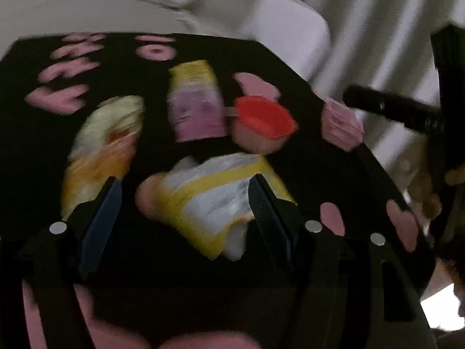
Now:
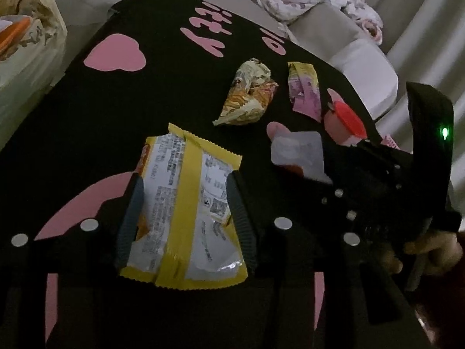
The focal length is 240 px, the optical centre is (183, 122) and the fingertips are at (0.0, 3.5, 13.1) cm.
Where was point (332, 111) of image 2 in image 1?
[234, 118]
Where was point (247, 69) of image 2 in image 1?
[96, 123]
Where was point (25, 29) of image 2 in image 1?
out of view
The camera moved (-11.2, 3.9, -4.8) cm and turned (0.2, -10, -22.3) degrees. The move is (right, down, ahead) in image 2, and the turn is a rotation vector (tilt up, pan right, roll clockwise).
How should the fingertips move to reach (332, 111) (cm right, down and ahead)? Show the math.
Match in image 1: (234, 118)
Lens distortion: too large to triangulate
Depth by eye ≈ 28.2 cm
Right of the camera ≈ 20.2 cm
Down from the camera ≈ -1.4 cm
Offset = (right, down, depth) − fingertips = (20.2, -1.4, 28.2) − (0.0, 3.5, 13.1) = (20.2, -4.9, 15.1) cm
Is that point where the fingertips would close? no
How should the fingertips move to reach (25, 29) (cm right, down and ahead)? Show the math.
Match in image 1: out of view, so can't triangulate
Depth by eye ≈ 16.5 cm
Right of the camera ≈ -13.9 cm
Down from the camera ≈ -8.1 cm
Offset = (right, down, depth) − fingertips = (-13.9, -8.1, 16.5) − (0.0, 3.5, 13.1) = (-13.9, -11.6, 3.4) cm
Is that point where the fingertips would close? no
